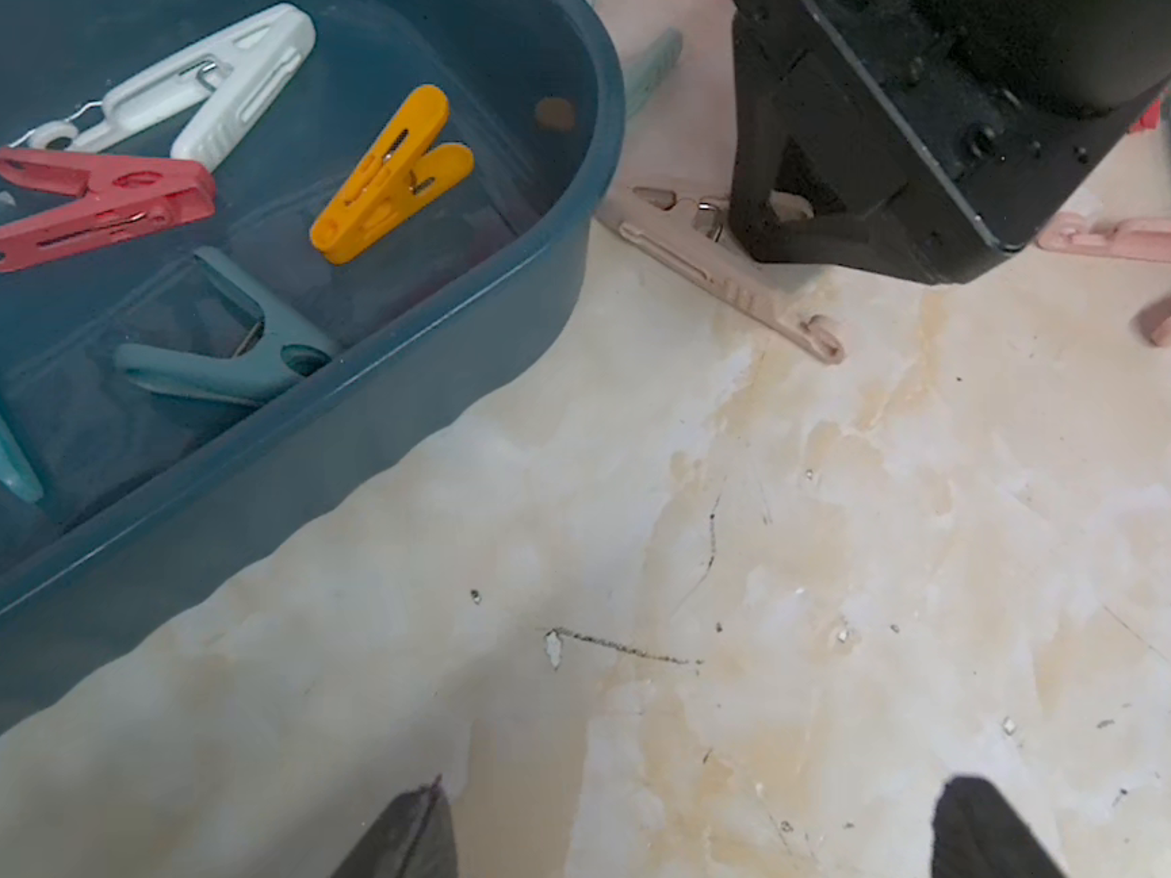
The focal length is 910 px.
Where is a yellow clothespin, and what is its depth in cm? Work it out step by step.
Location: (404, 172)
Edge pixels: (320, 252), (442, 131)
Apparent span = √((442 − 320)² + (252 − 131)²) = 172 px
True span ≈ 4.3 cm
Depth = focal length × true span / apparent span = 910 × 4.3 / 172 = 22.8 cm
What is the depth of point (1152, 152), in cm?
28.6
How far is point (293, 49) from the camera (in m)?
0.266
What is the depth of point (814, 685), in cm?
20.2
